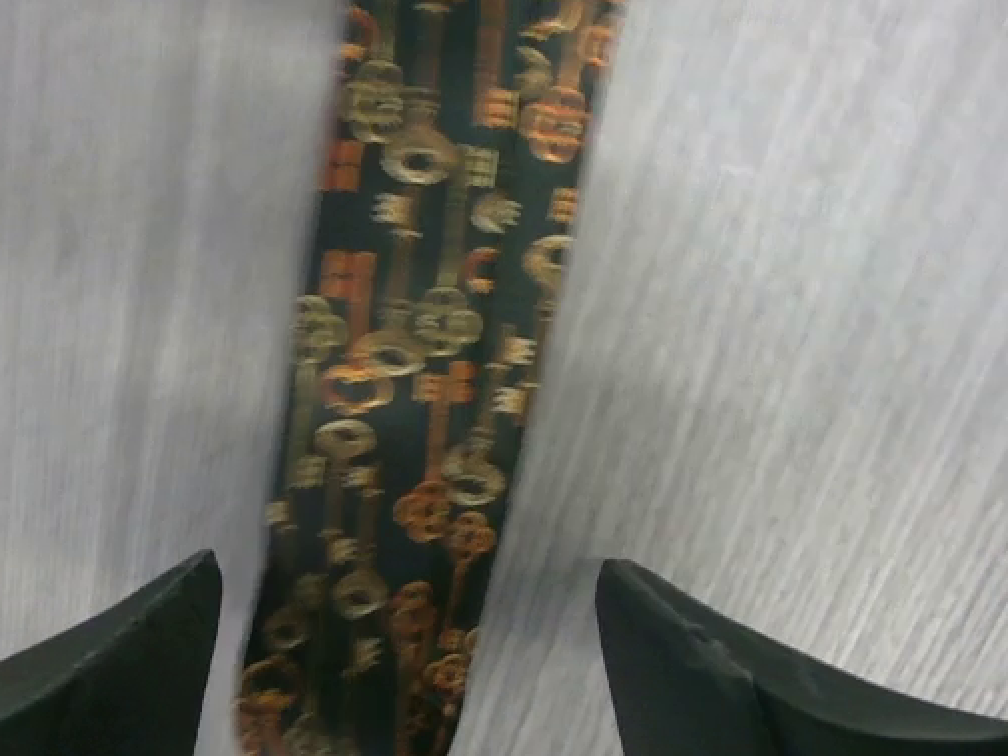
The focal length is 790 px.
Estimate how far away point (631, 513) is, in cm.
15.1
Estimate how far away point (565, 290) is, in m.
0.142
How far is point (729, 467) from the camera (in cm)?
14.6
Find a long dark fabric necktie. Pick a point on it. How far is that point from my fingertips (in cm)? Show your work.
Where the fingertips would meet: at (417, 573), depth ≈ 14.9 cm
Long dark fabric necktie: at (426, 308), depth ≈ 13.6 cm
Ahead = object depth - fingertip depth = 13.6 - 14.9 = -1.3 cm
Right of the fingertips ≈ 0.2 cm
Down from the fingertips ≈ -4.8 cm
Total distance = √(ahead² + right² + down²) = √((-1.3)² + 0.2² + (-4.8)²) = 5.0 cm
